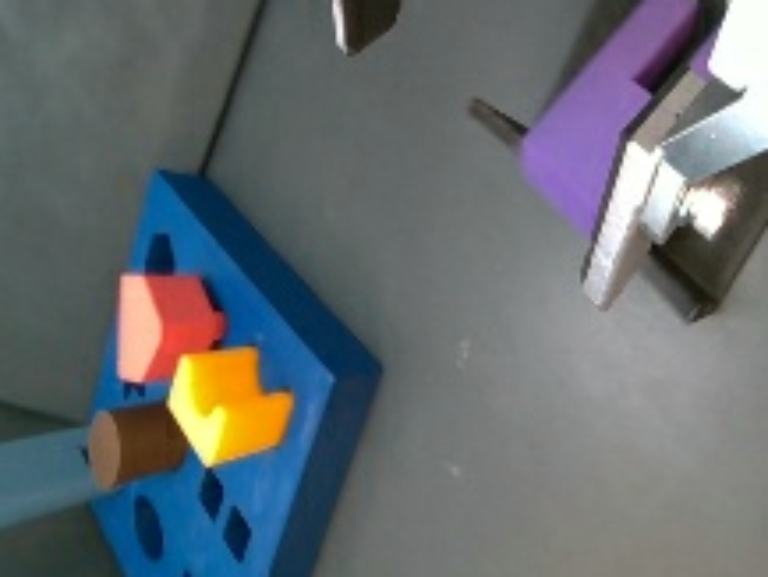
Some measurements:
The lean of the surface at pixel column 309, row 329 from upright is 0°.
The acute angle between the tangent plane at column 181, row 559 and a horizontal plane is 1°.
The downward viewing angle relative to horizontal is 52°.
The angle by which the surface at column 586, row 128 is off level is 36°.
